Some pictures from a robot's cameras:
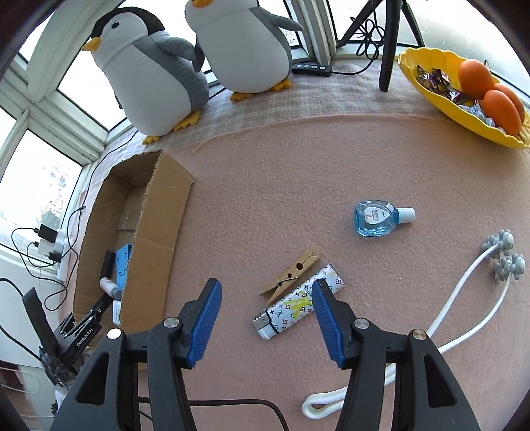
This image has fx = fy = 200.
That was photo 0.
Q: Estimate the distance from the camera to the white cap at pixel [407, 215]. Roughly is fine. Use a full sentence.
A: In camera coordinates, the white cap at pixel [407, 215] has a depth of 14 cm.
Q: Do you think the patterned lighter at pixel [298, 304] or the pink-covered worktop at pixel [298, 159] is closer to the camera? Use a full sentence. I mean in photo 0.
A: In the comparison between the patterned lighter at pixel [298, 304] and the pink-covered worktop at pixel [298, 159], the closer to the camera is the patterned lighter.
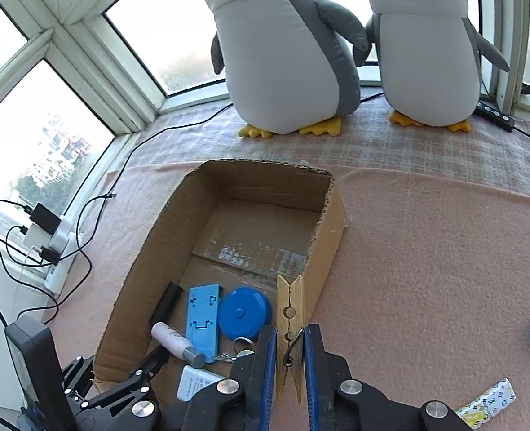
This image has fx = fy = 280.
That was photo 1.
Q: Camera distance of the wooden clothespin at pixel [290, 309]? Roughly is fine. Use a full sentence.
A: The distance from the camera to the wooden clothespin at pixel [290, 309] comes out to 12 cm.
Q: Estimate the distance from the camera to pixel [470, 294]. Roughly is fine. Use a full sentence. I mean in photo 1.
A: The depth of pixel [470, 294] is 17 cm.
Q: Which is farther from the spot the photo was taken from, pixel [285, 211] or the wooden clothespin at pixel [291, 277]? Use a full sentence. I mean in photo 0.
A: Comparing pixel [285, 211] with the wooden clothespin at pixel [291, 277], the object at greater depth is pixel [285, 211].
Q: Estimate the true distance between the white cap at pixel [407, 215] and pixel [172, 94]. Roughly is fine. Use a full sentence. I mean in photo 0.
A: The actual distance between the white cap at pixel [407, 215] and pixel [172, 94] is close to 36 cm.
